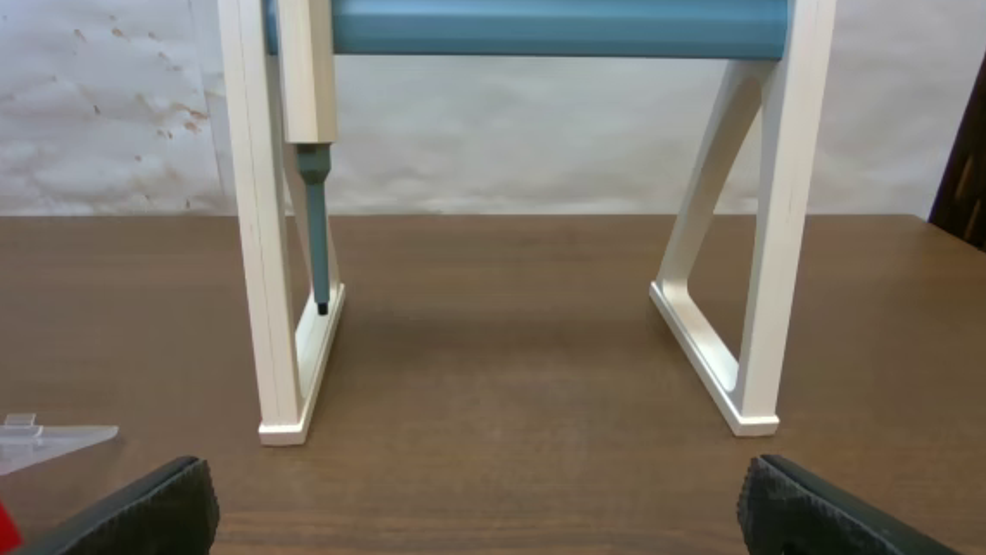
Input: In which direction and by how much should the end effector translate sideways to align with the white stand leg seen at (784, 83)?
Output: 15.4 centimetres to the right
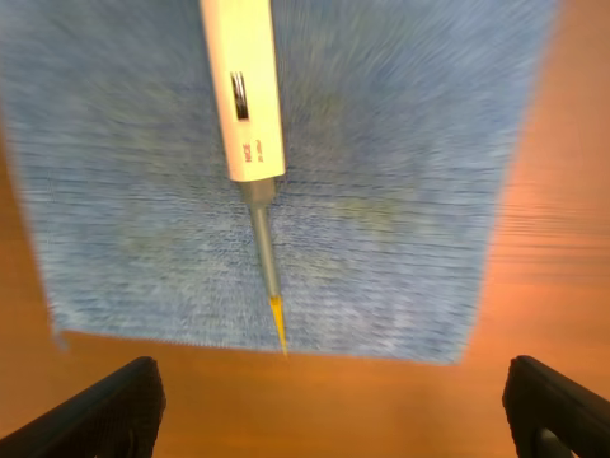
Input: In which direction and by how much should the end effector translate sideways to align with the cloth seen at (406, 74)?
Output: 3.4 centimetres to the right
